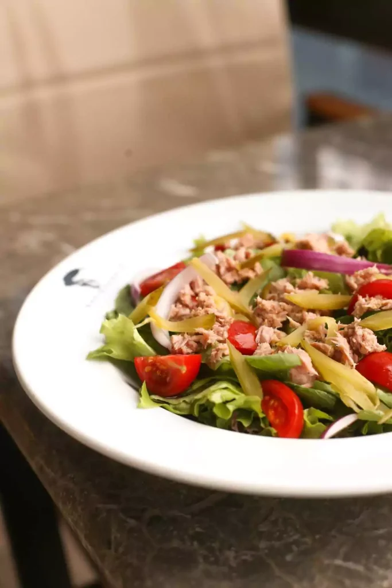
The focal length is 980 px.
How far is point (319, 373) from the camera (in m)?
0.471
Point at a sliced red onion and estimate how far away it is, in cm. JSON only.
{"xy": [173, 296], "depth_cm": 53.7}
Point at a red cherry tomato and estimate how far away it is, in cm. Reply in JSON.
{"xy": [168, 372], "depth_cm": 47.7}
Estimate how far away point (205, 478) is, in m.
0.407
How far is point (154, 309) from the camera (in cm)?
52.6
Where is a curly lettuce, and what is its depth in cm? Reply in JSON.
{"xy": [214, 406], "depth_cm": 45.6}
